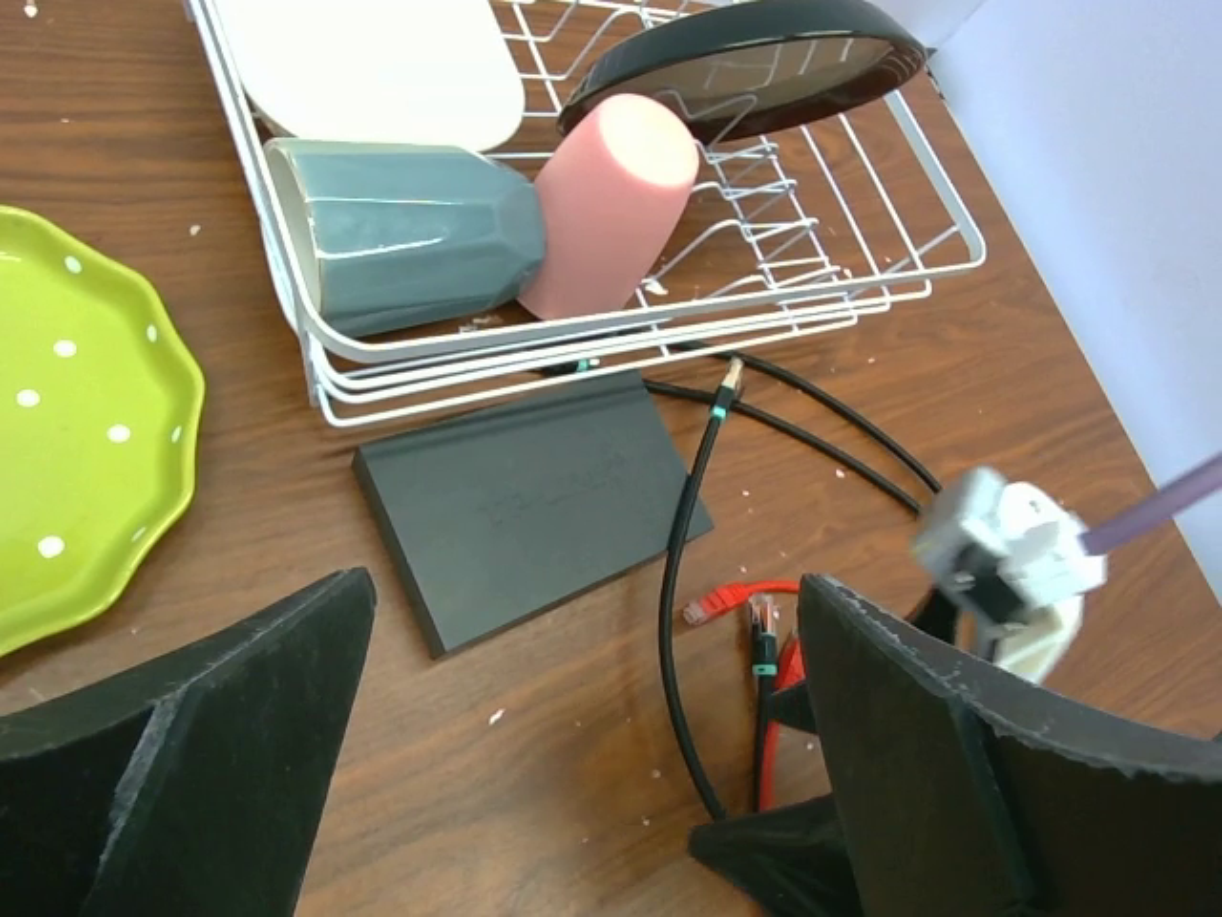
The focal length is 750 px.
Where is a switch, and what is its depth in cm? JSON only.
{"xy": [526, 505], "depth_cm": 35.5}
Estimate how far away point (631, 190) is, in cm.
32.5
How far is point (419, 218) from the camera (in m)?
0.303
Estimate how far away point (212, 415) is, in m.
0.329
